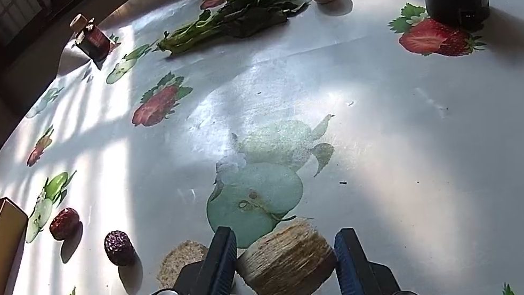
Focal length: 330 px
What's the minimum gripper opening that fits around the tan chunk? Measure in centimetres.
3.2 cm
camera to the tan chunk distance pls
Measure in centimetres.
10.8 cm
